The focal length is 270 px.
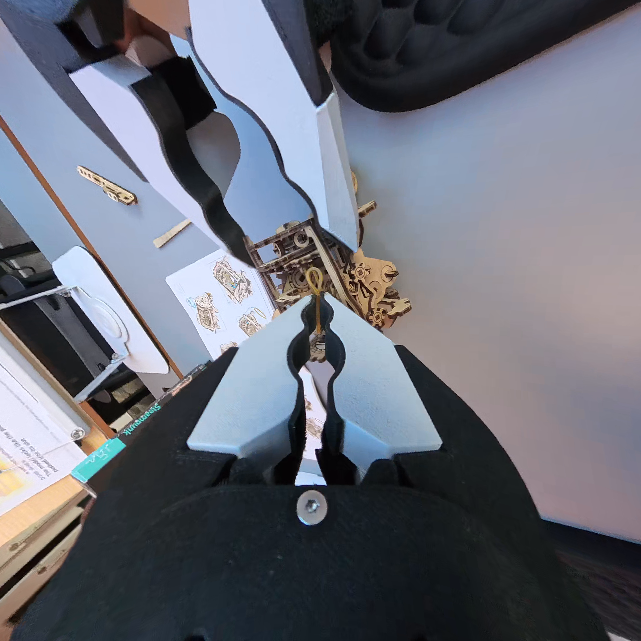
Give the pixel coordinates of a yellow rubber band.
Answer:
(314,277)

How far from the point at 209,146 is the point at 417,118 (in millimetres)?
108

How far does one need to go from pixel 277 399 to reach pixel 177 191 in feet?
0.353

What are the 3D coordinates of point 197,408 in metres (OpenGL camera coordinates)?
(-0.034, -0.024, -0.074)

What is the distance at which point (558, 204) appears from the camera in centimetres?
13.2

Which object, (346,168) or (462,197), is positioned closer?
(346,168)

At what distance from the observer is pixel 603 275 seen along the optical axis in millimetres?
138

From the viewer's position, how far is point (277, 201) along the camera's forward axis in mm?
202

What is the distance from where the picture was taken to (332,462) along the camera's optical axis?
0.325 m

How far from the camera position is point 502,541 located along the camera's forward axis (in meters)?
0.049

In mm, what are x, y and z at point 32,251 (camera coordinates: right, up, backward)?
(-1615, 384, -1506)

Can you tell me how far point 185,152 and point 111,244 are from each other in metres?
0.297

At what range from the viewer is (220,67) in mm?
81

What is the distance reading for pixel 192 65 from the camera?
0.387 feet

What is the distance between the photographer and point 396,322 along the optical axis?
0.208 metres

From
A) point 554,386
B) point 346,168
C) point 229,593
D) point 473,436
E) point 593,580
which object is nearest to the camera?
point 229,593

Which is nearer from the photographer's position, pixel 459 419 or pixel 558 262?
pixel 459 419

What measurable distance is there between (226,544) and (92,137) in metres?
0.360
